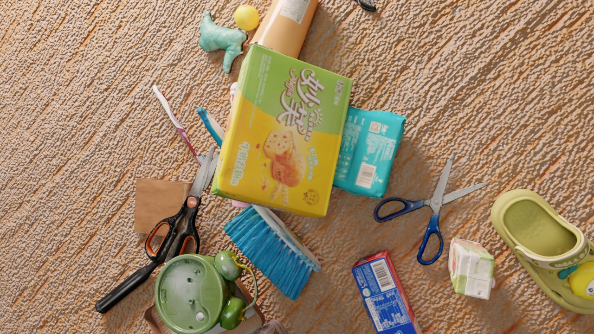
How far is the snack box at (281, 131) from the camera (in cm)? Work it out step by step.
Edge pixels: (302, 61), (267, 206)
Physical size parallel to the image plane ~ 21.3 cm
Size in pixels = sqrt((302 - 267)**2 + (206 - 61)**2) = 149 px
Focal length ~ 430 px
Distance = focal length * physical size / size in pixels = 430 * 21.3 / 149 = 61.5 cm
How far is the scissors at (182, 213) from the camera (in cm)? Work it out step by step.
Edge pixels: (218, 155), (148, 257)
Physical size parallel to the image plane ~ 20.7 cm
Size in pixels = sqrt((218 - 148)**2 + (257 - 155)**2) = 124 px
Distance = focal length * physical size / size in pixels = 430 * 20.7 / 124 = 71.8 cm
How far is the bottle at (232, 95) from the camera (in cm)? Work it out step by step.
Edge pixels: (230, 85), (242, 208)
Physical size parallel to the image plane ~ 19.7 cm
Size in pixels = sqrt((242 - 230)**2 + (208 - 85)**2) = 124 px
Distance = focal length * physical size / size in pixels = 430 * 19.7 / 124 = 68.3 cm
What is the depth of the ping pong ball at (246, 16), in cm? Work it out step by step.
Edge pixels: (246, 4), (246, 31)
Physical size parallel to the image plane ~ 4.4 cm
Size in pixels = 31 - 4 = 27 px
Distance = focal length * physical size / size in pixels = 430 * 4.4 / 27 = 70.1 cm
